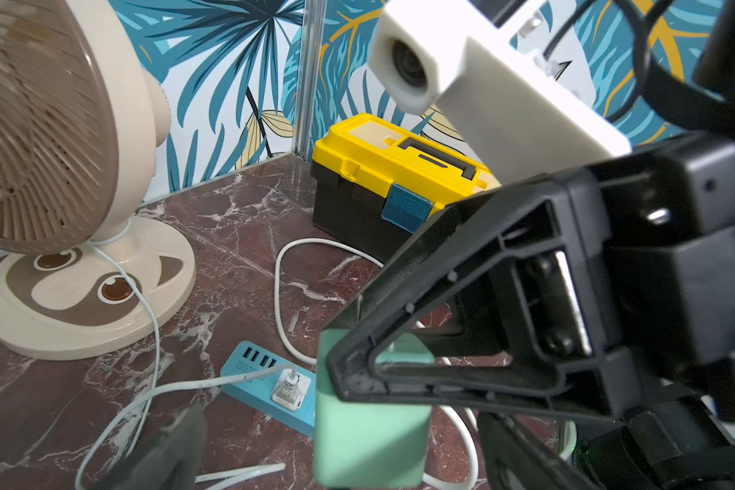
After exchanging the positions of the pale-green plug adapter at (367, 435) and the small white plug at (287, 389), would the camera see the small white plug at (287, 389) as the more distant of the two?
no
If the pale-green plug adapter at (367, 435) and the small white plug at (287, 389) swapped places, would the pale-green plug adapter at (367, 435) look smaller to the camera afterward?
yes
